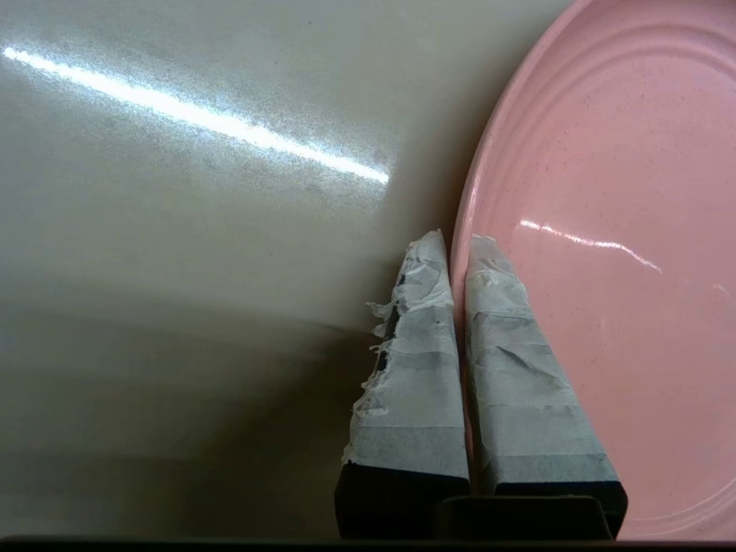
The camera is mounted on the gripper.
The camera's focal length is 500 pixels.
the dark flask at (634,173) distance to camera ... No dark flask in this image.
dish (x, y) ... (686,267)
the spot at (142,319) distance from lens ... 12 cm.
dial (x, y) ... No dial visible.
